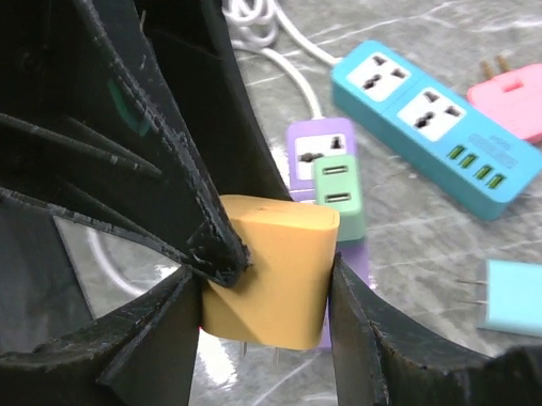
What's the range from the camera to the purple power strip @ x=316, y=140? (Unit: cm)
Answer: Approx. 29.9 centimeters
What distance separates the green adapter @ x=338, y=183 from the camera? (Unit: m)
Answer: Approx. 0.233 meters
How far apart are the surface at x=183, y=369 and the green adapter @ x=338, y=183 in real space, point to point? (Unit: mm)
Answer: Approx. 145 millimeters
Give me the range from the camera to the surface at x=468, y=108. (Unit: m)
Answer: Approx. 0.290 meters
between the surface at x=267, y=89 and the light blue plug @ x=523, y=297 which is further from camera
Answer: The surface at x=267, y=89
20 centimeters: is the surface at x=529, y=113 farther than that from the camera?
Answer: Yes
